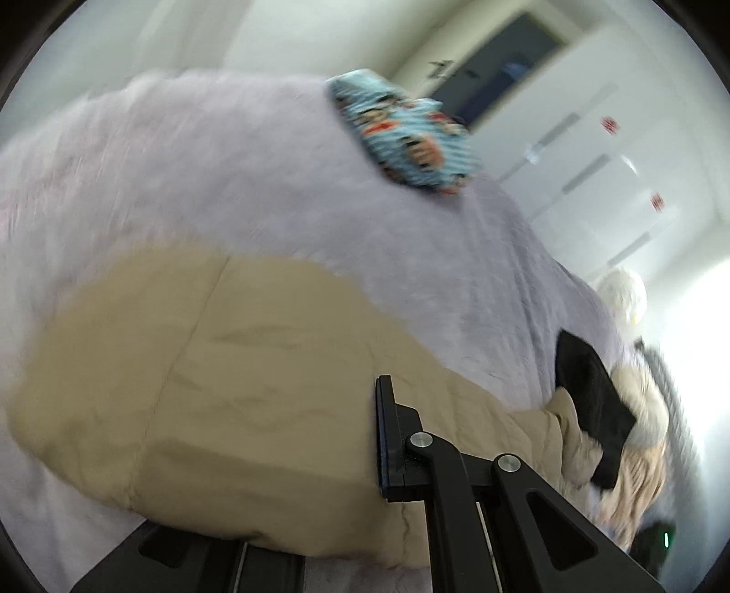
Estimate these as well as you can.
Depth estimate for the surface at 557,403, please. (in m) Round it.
0.38 metres

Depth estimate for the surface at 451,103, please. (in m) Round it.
1.51 metres

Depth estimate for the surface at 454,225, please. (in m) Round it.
0.52 metres

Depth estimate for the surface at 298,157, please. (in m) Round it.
0.31 metres

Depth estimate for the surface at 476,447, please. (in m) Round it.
0.17 metres

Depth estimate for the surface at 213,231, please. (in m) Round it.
0.19 metres

